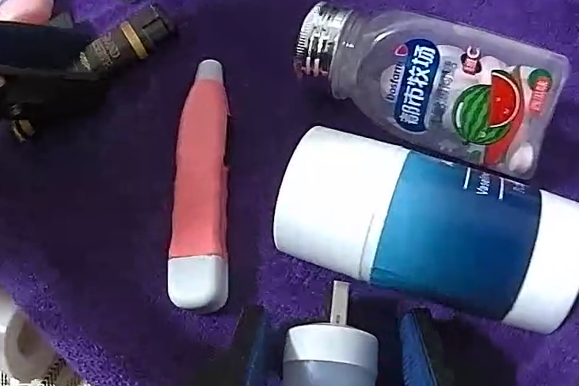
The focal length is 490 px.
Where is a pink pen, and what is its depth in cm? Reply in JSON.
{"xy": [199, 182], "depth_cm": 14.2}
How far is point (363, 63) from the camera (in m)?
0.140
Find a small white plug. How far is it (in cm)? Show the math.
Position in the image: (330, 371)
Endpoints: (283, 351), (377, 356)
Apparent size = √((377 − 283)² + (356 − 351)²) = 94 px
True size ≈ 2.2 cm
Depth = focal length × true size ÷ apparent size = 490 × 2.2 ÷ 94 = 11.5 cm
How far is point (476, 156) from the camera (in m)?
0.141
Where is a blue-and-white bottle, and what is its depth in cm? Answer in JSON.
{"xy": [432, 229], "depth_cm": 10.8}
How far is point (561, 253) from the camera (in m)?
0.102
